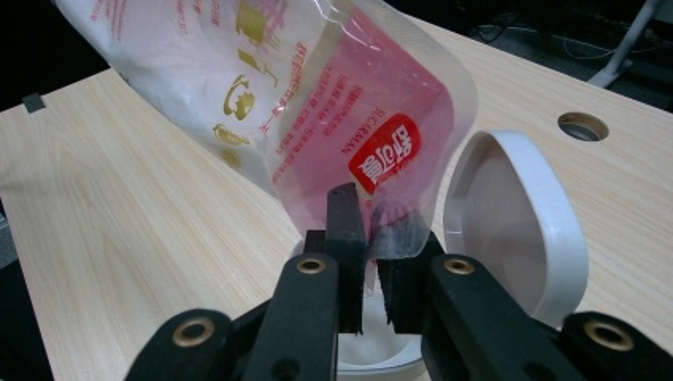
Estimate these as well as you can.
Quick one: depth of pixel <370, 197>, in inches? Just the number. 3.8
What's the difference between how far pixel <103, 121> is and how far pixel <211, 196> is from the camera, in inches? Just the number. 3.5
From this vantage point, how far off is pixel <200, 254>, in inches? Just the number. 12.0
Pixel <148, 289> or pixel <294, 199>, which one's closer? pixel <294, 199>
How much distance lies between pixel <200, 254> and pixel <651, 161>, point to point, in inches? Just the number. 17.4
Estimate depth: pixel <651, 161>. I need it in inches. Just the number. 13.3
